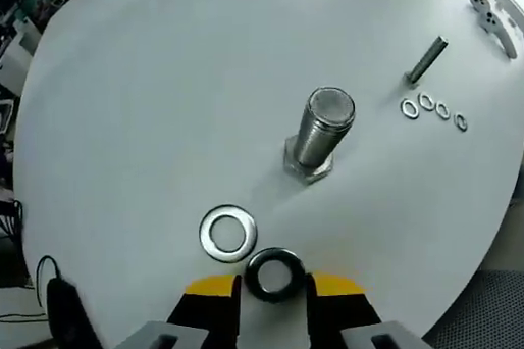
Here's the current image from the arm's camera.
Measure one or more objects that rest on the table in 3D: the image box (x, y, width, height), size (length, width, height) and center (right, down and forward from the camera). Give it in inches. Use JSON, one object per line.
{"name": "large silver bolt", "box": [284, 87, 71, 97], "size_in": [1.2, 0.9, 2.6], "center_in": [1.0, -0.6, 4.1]}

